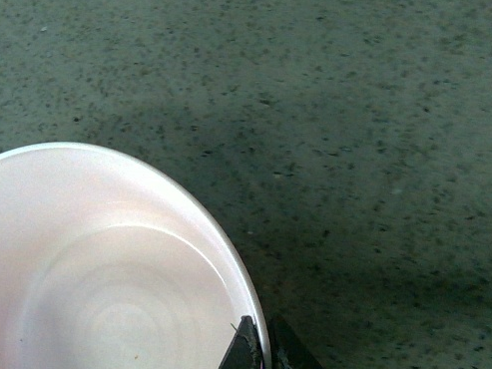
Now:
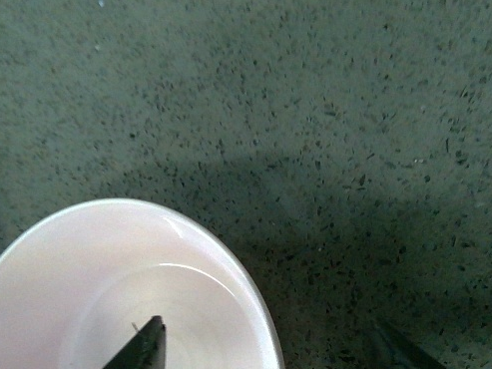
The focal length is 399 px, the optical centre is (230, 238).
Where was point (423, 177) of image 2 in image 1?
[347, 164]
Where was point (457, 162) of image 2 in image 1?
[378, 150]
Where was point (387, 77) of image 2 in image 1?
[319, 68]
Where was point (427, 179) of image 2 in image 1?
[351, 166]
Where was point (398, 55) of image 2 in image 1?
[330, 47]
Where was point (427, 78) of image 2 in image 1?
[355, 70]
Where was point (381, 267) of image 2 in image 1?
[306, 250]
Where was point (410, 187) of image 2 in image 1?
[335, 174]
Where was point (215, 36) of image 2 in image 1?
[158, 22]
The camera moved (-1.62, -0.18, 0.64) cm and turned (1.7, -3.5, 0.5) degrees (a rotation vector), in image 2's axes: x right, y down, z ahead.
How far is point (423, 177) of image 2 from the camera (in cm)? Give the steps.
Match in image 1: (347, 164)
Lens distortion: small
Without the rotation = (347, 164) rotated by (-1.7, 3.5, -0.5) degrees = (373, 174)
Shift in x = 373 - 423 = -50 px
Pixels from centre = 373 - 230 = 143 px
Depth = (focal length * move right - pixels from centre * move ahead) / shift = (399 * (-1.62) - 143 * 0.64) / (-50) = (-646.38 - 91.52) / (-50) = -737.9 / (-50) = 14.8 cm
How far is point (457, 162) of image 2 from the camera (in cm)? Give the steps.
Match in image 1: (378, 150)
Lens distortion: small
Without the rotation = (378, 150) rotated by (-1.7, 3.5, -0.5) degrees = (405, 159)
Shift in x = 405 - 457 = -52 px
Pixels from centre = 405 - 230 = 175 px
Depth = (focal length * move right - pixels from centre * move ahead) / shift = (399 * (-1.62) - 175 * 0.64) / (-52) = (-646.38 - 112) / (-52) = -758.38 / (-52) = 14.6 cm
